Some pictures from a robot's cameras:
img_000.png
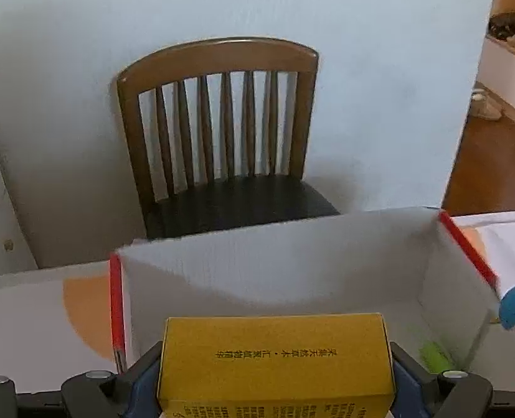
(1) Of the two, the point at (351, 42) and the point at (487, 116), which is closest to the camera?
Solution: point at (351, 42)
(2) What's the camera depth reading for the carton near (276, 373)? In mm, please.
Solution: 120
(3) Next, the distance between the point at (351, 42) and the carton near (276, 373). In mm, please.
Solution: 1060
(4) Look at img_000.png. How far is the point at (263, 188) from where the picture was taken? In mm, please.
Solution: 1156
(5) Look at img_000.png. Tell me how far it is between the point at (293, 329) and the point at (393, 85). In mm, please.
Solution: 1139
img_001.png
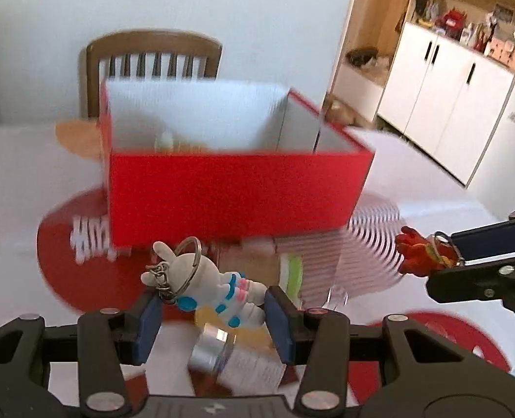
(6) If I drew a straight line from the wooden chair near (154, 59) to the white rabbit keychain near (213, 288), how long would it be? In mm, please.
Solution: 1138
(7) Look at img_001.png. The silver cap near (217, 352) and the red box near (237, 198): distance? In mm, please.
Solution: 151
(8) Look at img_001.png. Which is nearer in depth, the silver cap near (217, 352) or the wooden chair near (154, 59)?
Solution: silver cap
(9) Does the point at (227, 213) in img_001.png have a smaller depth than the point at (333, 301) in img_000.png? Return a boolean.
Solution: True
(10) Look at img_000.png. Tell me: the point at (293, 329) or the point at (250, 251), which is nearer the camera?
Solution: point at (293, 329)
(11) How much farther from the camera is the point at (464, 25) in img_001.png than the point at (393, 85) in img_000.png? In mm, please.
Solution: 1018
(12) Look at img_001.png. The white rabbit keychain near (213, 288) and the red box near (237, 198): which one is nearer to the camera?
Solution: white rabbit keychain
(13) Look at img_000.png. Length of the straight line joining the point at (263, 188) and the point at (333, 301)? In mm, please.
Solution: 757
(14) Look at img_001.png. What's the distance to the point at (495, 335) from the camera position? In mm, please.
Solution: 364
